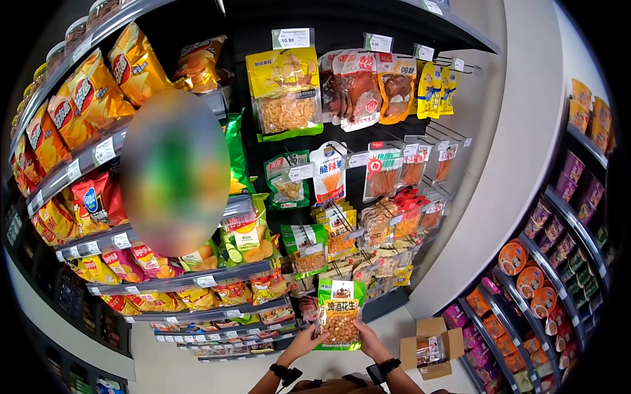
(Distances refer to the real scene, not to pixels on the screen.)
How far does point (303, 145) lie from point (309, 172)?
0.259m

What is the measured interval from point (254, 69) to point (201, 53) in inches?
5.52

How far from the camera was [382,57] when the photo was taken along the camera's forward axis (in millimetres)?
482

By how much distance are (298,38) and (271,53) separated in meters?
0.135

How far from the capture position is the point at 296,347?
1.479ft

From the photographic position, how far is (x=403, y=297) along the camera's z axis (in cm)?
134.7

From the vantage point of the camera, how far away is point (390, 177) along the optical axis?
73.0cm

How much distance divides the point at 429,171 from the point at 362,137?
34.2cm

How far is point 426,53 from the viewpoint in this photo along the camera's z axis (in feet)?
1.247

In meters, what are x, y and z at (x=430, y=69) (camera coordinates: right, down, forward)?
(0.419, -0.447, 0.520)

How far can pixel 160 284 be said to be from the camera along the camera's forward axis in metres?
0.471

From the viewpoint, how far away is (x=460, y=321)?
1.006 meters

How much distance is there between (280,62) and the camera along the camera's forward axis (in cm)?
40.9

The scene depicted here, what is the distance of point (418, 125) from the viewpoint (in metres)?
0.844

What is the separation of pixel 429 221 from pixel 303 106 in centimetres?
91.1

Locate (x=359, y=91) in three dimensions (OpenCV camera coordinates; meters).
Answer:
(0.124, -0.277, 0.474)

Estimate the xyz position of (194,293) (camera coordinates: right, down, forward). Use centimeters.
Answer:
(-42.1, 35.1, 58.1)
